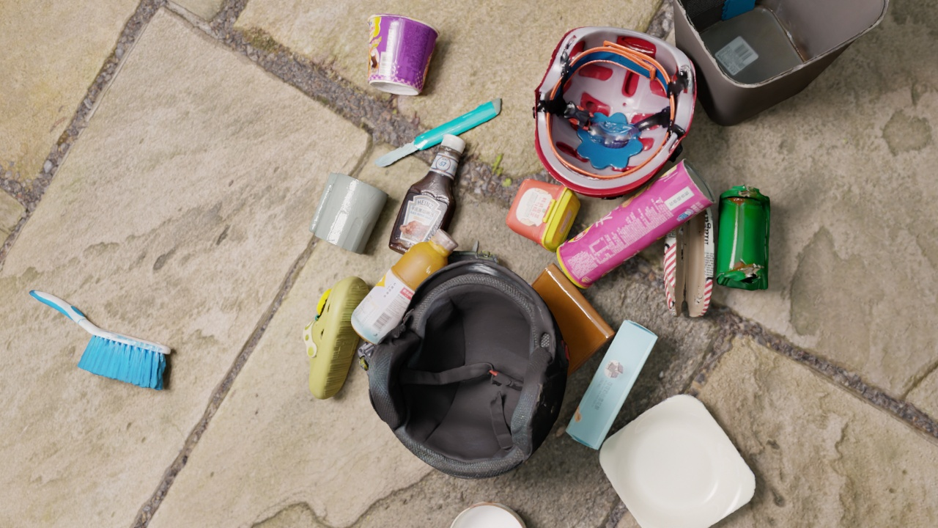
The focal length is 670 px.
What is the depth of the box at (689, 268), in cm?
91.7
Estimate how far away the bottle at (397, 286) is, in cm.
96.5
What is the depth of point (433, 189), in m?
1.00
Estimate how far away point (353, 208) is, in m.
1.00
